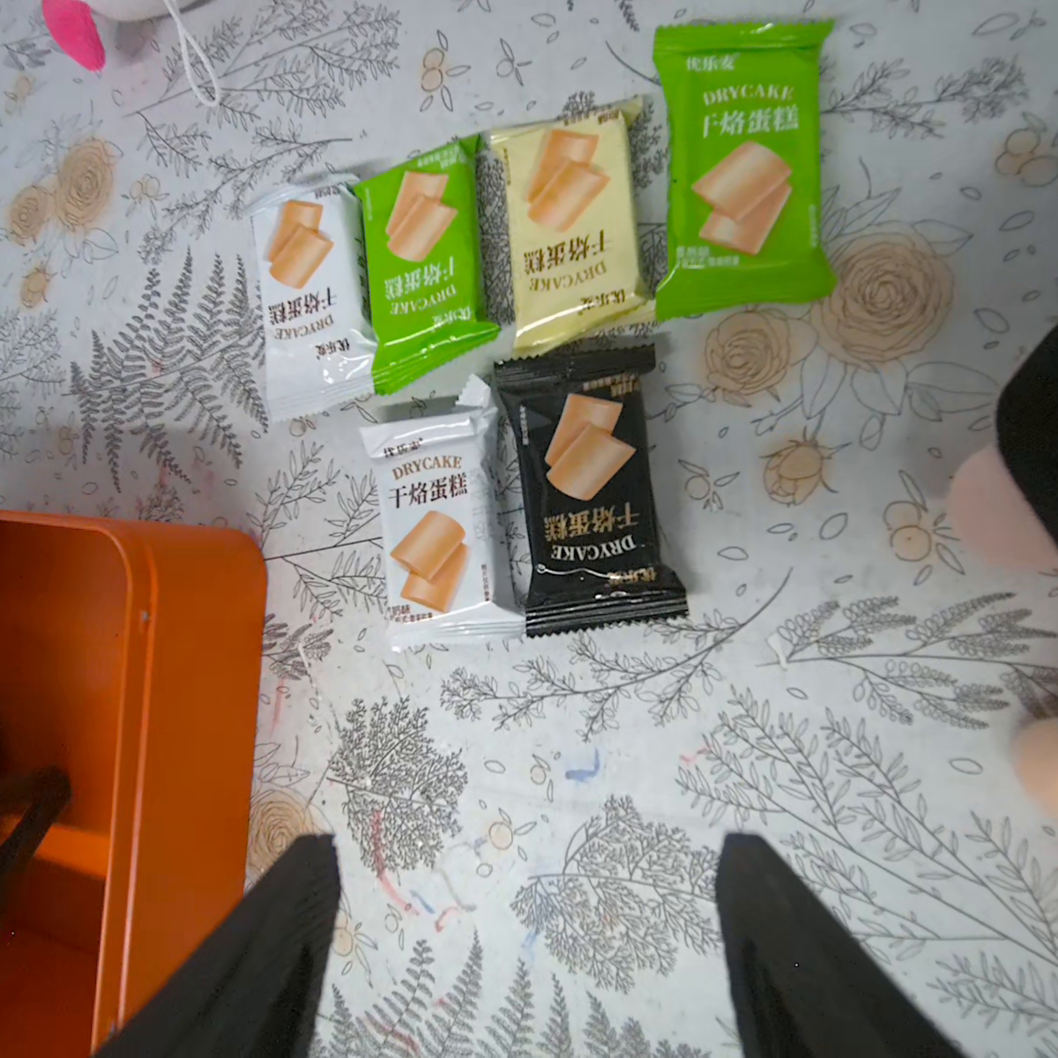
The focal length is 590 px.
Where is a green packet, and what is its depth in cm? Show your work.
Location: (738, 75)
Endpoints: (670, 172), (819, 170)
Size in pixels = sqrt((819 - 670)^2 + (172 - 170)^2) = 149 px
Real size: about 4.4 cm
Depth = focal length * real size / size in pixels = 590 * 4.4 / 149 = 17.4 cm
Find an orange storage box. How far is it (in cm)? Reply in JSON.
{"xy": [115, 883], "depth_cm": 20.0}
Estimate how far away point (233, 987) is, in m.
0.064
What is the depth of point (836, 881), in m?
0.179
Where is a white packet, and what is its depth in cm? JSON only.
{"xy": [443, 560], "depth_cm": 20.8}
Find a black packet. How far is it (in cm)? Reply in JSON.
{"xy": [602, 578], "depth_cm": 19.1}
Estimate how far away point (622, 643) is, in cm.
20.2
